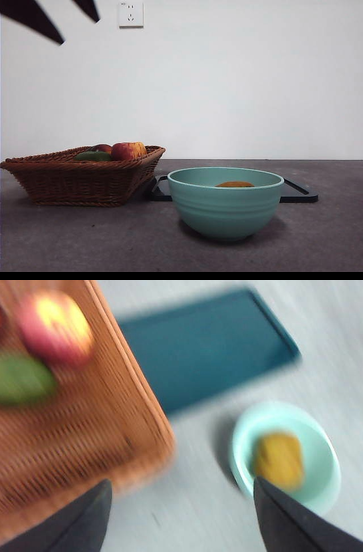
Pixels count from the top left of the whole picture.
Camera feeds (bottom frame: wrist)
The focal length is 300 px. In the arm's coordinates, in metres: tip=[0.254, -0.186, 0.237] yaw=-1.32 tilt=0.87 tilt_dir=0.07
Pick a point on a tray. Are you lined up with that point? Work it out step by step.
Tray: at (205, 347)
Going straight down, the gripper lands at: (142, 541)
Error right in the picture ~ 0.073 m
Error up in the picture ~ 0.252 m
Picture right, in the arm's axes = (cos(yaw), sin(yaw)) = (cos(-1.32), sin(-1.32)) = (0.248, -0.969)
Picture up, in the arm's axes = (-sin(yaw), cos(yaw)) = (0.969, 0.248)
Move = error right * picture right + error up * picture up = 0.073 * (0.248, -0.969) + 0.252 * (0.969, 0.248) = (0.262, -0.008) m
Goal = tip + move = (0.254, -0.186) + (0.262, -0.008) = (0.516, -0.194) m
Length of the move = sqrt(0.262**2 + (-0.008)**2) = 0.262 m
Lined up (within 0.02 m)? 0.262 >= 0.02, so no
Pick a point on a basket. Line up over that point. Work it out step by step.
Basket: at (60, 421)
Going straight down, the gripper lands at: (142, 541)
Error right in the picture ~ -0.097 m
Error up in the picture ~ 0.118 m
Picture right, in the arm's axes = (cos(yaw), sin(yaw)) = (cos(-1.32), sin(-1.32)) = (0.248, -0.969)
Picture up, in the arm's axes = (-sin(yaw), cos(yaw)) = (0.969, 0.248)
Move = error right * picture right + error up * picture up = -0.097 * (0.248, -0.969) + 0.118 * (0.969, 0.248) = (0.090, 0.123) m
Goal = tip + move = (0.254, -0.186) + (0.090, 0.123) = (0.344, -0.063) m
Length of the move = sqrt(0.090**2 + 0.123**2) = 0.152 m
Lined up to begin with (within 0.02 m)? 0.152 >= 0.02, so no
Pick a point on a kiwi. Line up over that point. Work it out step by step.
Kiwi: at (278, 461)
Going straight down, the gripper lands at: (142, 541)
Error right in the picture ~ 0.142 m
Error up in the picture ~ 0.079 m
Picture right, in the arm's axes = (cos(yaw), sin(yaw)) = (cos(-1.32), sin(-1.32)) = (0.248, -0.969)
Picture up, in the arm's axes = (-sin(yaw), cos(yaw)) = (0.969, 0.248)
Move = error right * picture right + error up * picture up = 0.142 * (0.248, -0.969) + 0.079 * (0.969, 0.248) = (0.112, -0.118) m
Goal = tip + move = (0.254, -0.186) + (0.112, -0.118) = (0.366, -0.304) m
Length of the move = sqrt(0.112**2 + (-0.118)**2) = 0.163 m
Lined up to begin with (within 0.02 m)? 0.163 >= 0.02, so no
